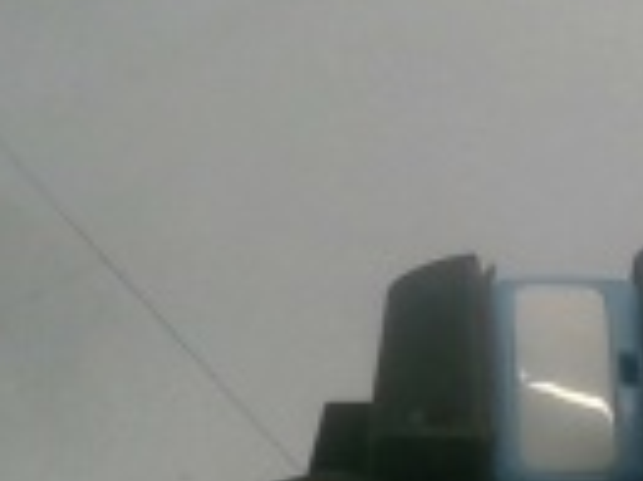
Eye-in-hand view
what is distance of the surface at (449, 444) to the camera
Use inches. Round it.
3 inches
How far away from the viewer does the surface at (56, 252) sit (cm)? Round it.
30 centimetres
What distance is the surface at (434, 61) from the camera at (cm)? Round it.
35 centimetres
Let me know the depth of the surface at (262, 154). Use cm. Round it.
32 centimetres
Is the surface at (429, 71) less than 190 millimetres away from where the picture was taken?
No
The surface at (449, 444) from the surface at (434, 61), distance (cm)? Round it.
28 centimetres
